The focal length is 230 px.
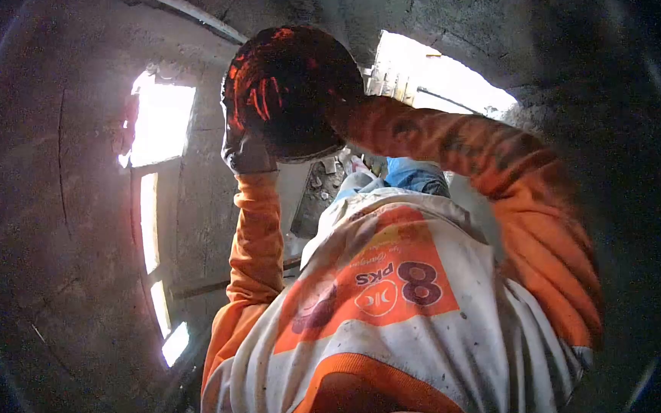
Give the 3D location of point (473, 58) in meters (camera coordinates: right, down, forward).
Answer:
(0.553, -0.572, 0.643)

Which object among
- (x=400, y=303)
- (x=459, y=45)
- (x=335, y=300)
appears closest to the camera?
(x=400, y=303)

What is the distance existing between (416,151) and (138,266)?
0.720 meters

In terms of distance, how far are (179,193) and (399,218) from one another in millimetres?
633

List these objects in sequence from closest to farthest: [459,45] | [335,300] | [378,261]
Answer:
[335,300] → [378,261] → [459,45]

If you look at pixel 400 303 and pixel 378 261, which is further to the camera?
pixel 378 261

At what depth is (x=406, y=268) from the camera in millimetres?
209

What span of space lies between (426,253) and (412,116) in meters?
0.150

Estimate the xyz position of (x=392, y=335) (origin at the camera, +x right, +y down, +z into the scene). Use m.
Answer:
(0.047, 0.098, 0.154)

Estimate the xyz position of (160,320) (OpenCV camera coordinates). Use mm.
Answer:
(-639, 427, 630)

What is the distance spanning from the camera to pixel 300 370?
0.152m

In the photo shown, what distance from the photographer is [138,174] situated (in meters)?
0.405

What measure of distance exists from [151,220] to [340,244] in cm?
55.0

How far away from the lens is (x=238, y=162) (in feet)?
0.998

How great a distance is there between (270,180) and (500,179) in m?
0.293

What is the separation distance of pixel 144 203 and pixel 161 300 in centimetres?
40.9

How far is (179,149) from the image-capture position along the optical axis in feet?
1.803

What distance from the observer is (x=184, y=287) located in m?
0.776

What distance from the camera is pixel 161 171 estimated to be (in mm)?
496

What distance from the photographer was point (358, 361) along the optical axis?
12.5 centimetres

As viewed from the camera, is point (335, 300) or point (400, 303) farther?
point (335, 300)

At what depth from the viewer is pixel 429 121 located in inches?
9.02
